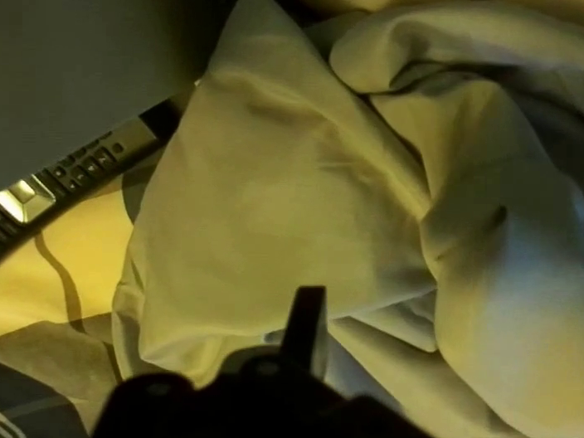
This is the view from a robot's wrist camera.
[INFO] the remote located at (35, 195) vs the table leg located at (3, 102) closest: the table leg
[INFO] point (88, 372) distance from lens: 42.4 cm
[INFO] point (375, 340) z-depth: 23.7 cm
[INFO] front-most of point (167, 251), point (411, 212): point (411, 212)
